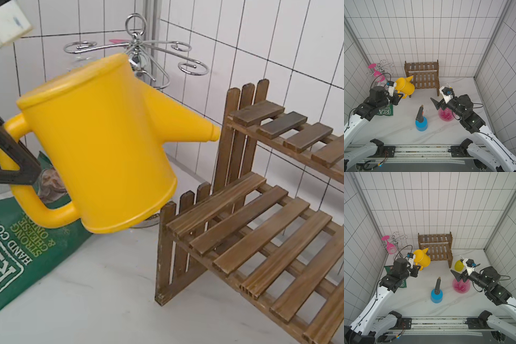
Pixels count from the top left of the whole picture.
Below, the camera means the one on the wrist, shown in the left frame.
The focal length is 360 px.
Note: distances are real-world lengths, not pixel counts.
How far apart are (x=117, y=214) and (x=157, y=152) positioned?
55 mm

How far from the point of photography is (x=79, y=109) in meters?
0.251

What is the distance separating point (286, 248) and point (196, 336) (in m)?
0.184

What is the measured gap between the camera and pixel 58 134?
259mm

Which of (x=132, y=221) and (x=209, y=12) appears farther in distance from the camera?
(x=209, y=12)

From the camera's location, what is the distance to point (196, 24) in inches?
31.21

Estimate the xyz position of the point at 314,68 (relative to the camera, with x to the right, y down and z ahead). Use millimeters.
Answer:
(252, -168, 601)

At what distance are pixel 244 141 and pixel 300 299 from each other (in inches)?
9.83

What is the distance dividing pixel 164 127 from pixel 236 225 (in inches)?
9.22

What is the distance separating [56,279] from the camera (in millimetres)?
593

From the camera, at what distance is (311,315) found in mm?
428

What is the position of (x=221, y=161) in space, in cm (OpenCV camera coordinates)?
(7.7, -1.4, 53.3)

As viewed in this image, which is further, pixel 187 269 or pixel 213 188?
pixel 187 269

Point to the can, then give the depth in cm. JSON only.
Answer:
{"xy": [104, 154], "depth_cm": 26.5}

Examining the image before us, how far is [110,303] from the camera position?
0.559 meters

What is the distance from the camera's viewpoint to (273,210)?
0.667 metres

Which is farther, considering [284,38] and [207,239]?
[284,38]

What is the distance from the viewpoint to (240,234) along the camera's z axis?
48.5 centimetres
